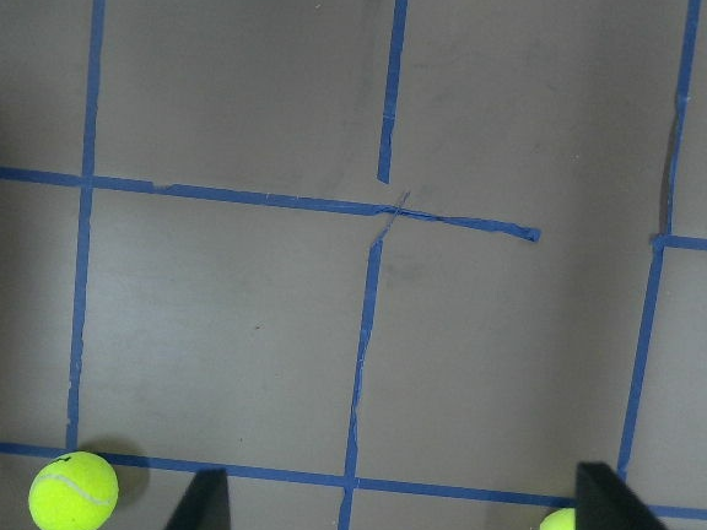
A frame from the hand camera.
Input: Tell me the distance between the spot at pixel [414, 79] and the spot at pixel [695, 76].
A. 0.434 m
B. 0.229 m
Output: B
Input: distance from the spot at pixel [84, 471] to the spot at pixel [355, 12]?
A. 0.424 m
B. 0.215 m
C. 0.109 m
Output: A
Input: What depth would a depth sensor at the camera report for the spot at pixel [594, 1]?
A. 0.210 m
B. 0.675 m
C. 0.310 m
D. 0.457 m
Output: D
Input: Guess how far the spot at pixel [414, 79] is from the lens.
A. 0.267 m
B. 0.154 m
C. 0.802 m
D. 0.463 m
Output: D
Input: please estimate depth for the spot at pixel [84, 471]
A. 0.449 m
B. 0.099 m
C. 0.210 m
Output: A
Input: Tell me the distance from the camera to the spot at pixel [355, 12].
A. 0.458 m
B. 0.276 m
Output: A
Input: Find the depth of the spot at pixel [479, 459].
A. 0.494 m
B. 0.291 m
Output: A
